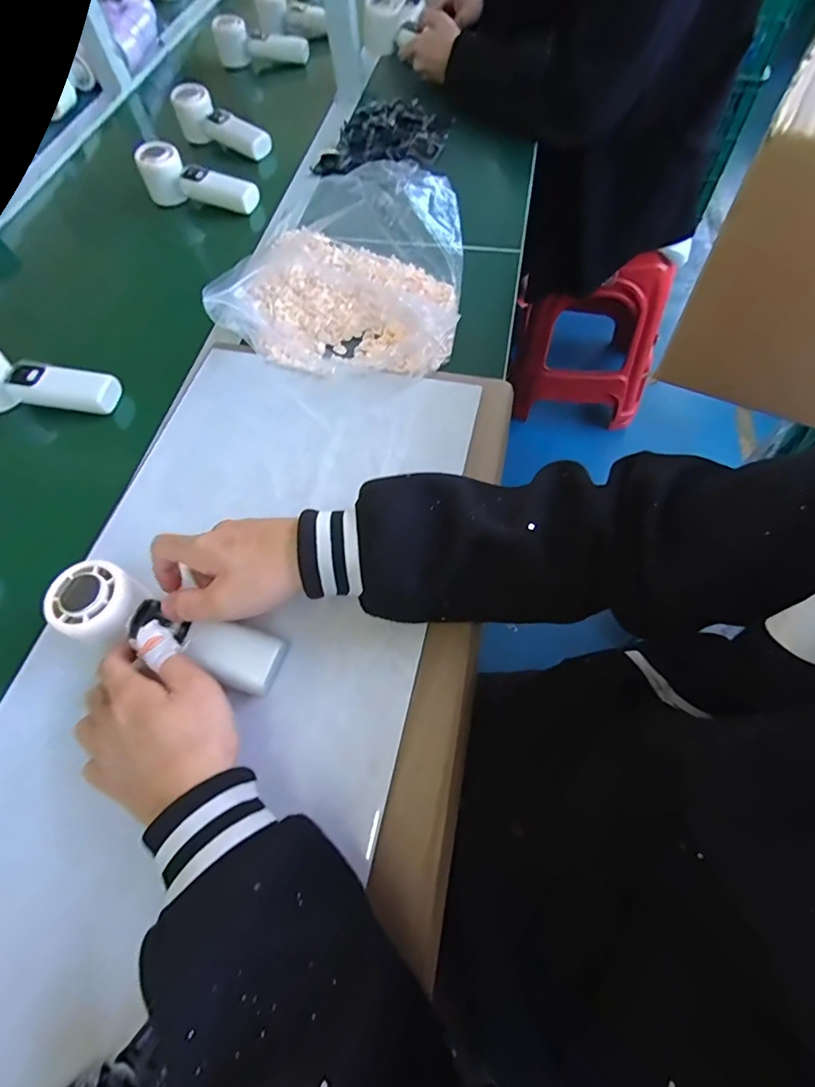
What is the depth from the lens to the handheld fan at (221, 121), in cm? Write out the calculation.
Edges: (171, 91), (263, 159)
Actual size across the view ≈ 17.7 cm
Apparent size = √((263 - 171)² + (159 - 91)²) = 114 px
Focal length ≈ 490 px
Depth = focal length · actual size / apparent size = 490 · 17.7 / 114 = 76.1 cm
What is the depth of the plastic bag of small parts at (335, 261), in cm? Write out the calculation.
Edges: (203, 289), (461, 289)
Actual size across the view ≈ 28.5 cm
Apparent size = 461 - 203 = 258 px
Depth = focal length · actual size / apparent size = 490 · 28.5 / 258 = 54.1 cm
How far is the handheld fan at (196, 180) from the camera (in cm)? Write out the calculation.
Edges: (133, 153), (254, 211)
Actual size across the view ≈ 18.5 cm
Apparent size = √((254 - 133)² + (211 - 153)²) = 134 px
Depth = focal length · actual size / apparent size = 490 · 18.5 / 134 = 67.6 cm
